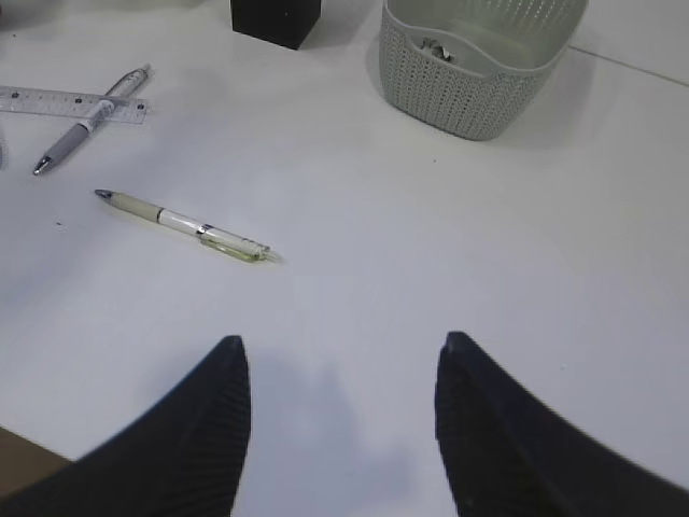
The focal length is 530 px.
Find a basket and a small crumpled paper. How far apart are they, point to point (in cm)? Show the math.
Basket: pixel (473, 65), depth ≈ 41.9 cm
Small crumpled paper: pixel (436, 46), depth ≈ 42.1 cm
Difference in the image plane ≈ 3.2 cm
Depth difference = 42.1 − 41.9 = 0.2 cm
Straight-line distance = √(difference in the image plane² + depth difference²) = √(3.2² + 0.2²) = 3.2 cm
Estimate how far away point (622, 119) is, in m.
0.534
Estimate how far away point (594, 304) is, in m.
0.401
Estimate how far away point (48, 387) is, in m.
0.321
